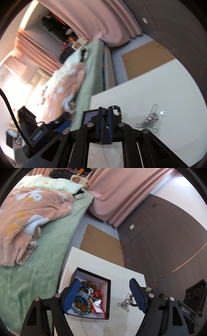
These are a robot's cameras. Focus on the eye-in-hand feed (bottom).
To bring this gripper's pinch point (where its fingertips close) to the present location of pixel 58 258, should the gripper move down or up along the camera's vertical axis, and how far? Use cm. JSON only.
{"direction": "up", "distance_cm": 3.4}

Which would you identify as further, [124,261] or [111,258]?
[124,261]

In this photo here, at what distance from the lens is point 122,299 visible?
0.902 feet

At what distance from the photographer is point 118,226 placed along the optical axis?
1662 mm

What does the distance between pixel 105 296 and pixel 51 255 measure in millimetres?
206

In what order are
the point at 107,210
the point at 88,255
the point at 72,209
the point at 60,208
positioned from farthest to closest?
the point at 107,210 → the point at 72,209 → the point at 60,208 → the point at 88,255

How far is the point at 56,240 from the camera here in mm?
250

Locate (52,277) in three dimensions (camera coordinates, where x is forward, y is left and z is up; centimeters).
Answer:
(18.6, 14.5, -5.5)

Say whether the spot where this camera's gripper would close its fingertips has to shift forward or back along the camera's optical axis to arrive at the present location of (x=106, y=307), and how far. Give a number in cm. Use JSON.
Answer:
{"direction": "forward", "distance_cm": 4.3}

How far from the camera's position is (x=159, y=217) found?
78.3 cm

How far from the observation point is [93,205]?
1155 mm

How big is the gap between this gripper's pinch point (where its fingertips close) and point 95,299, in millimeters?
103

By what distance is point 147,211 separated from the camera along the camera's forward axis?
3.325 ft

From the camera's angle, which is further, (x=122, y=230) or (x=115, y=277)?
(x=122, y=230)

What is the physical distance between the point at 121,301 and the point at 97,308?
0.129 m

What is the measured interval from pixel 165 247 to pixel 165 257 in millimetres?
107

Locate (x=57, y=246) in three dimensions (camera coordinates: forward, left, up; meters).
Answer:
(0.241, 0.163, 0.039)

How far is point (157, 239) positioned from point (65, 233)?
3.062 feet

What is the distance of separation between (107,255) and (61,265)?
0.862 metres

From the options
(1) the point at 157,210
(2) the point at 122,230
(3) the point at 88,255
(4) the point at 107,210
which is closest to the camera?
(3) the point at 88,255

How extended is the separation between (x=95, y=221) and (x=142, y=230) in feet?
2.844

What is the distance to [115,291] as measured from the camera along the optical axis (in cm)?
27.8

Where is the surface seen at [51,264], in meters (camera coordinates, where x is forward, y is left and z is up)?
(0.199, 0.158, -0.020)

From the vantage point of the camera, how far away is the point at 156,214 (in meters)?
0.846

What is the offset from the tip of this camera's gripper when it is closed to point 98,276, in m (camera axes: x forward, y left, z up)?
(0.081, 0.015, -0.016)

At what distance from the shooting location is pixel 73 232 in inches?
13.55

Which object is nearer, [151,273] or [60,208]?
[60,208]
